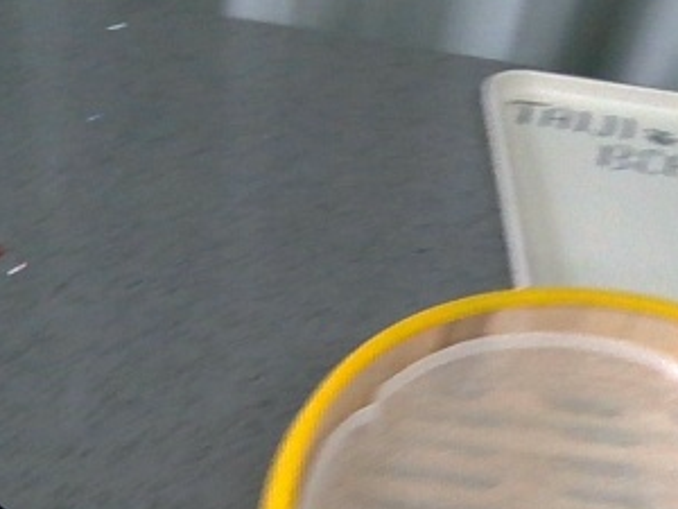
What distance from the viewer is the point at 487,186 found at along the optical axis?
0.513m

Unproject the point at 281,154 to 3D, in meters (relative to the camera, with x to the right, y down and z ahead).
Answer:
(-0.032, -0.054, 0.509)

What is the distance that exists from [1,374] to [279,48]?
1.148 ft

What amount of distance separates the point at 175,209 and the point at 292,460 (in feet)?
0.767

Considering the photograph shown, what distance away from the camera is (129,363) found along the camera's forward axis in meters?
0.355

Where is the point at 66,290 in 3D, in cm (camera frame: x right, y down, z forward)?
(-11.7, 1.6, 38.6)

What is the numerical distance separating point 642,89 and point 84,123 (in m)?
0.365

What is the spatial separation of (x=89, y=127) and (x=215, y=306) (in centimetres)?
16.7

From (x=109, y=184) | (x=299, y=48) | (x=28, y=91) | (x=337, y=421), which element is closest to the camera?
(x=337, y=421)

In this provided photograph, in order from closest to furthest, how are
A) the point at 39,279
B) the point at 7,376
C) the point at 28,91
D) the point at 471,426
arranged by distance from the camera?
the point at 471,426 < the point at 7,376 < the point at 39,279 < the point at 28,91

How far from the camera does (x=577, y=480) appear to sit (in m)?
0.297

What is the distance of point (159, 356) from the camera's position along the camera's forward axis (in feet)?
1.185

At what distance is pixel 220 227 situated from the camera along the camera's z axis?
0.442m

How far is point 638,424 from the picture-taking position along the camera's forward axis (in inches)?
12.61

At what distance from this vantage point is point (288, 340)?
1.247 ft

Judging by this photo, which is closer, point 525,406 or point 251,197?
point 525,406

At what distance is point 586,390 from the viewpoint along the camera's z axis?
0.322m

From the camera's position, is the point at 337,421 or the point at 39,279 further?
the point at 39,279

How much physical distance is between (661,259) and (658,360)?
168 mm

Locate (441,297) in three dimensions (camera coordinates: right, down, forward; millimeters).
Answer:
(47, 20, 419)

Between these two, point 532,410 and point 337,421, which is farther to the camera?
point 532,410

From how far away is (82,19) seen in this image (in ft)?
2.032

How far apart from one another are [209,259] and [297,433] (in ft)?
0.606
